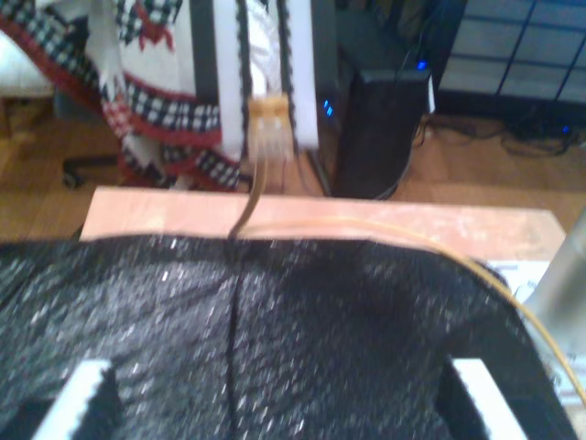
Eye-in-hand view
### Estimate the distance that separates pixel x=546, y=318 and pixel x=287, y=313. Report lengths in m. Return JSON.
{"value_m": 0.29}

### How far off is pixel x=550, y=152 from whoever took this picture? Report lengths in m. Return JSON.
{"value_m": 2.28}

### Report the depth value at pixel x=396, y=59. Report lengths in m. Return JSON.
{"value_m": 1.64}

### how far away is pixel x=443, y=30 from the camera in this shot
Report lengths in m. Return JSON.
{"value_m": 1.99}

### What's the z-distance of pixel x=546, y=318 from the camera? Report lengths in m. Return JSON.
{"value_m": 0.58}

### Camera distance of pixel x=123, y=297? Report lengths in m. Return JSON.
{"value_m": 0.47}

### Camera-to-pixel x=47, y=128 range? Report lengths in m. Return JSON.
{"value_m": 1.92}

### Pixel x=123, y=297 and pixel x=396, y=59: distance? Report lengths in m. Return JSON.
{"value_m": 1.36}

